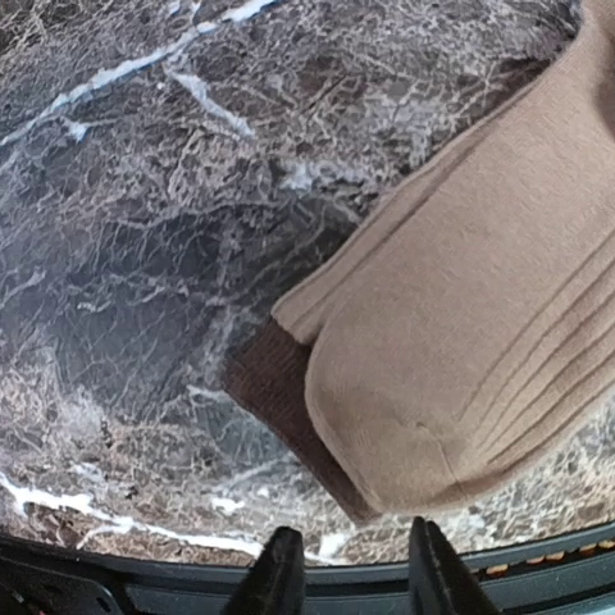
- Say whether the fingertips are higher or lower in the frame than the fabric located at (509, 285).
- Lower.
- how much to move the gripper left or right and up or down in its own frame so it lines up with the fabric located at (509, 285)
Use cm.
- Right by 4 centimetres and up by 4 centimetres.
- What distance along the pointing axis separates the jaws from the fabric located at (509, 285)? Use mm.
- Roughly 46 millimetres.
